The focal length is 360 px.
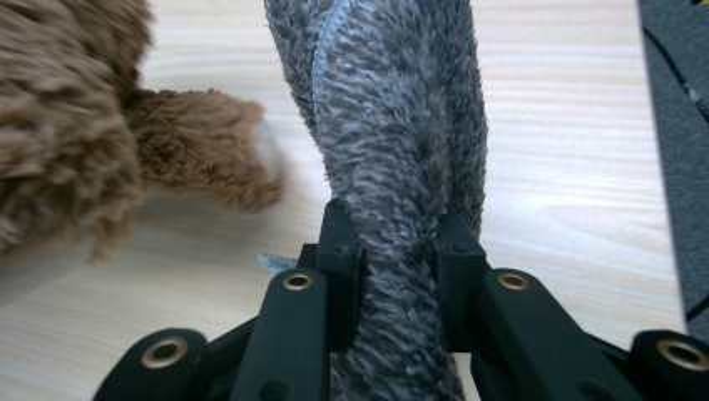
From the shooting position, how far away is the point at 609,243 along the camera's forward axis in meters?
0.186

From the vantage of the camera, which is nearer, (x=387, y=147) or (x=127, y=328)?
(x=387, y=147)

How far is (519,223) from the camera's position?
0.653ft

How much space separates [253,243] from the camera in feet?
0.732

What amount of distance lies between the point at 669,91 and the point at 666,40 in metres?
0.165

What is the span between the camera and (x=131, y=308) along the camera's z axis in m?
0.219

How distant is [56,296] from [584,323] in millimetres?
308

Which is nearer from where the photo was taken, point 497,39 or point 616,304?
point 616,304

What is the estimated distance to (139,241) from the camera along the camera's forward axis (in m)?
0.238

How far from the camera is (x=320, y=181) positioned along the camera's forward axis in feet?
0.764

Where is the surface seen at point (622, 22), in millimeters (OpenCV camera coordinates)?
(181, -120, 243)

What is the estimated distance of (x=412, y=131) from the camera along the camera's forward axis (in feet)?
0.269

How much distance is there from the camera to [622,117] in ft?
0.702

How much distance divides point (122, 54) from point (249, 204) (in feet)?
0.326

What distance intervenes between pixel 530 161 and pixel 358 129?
0.166 m

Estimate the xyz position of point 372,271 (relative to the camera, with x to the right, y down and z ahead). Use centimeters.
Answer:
(0.4, 1.6, 8.1)

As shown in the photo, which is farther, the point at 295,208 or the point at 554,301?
the point at 295,208

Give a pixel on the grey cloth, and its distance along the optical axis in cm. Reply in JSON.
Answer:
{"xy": [402, 142], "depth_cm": 8.2}
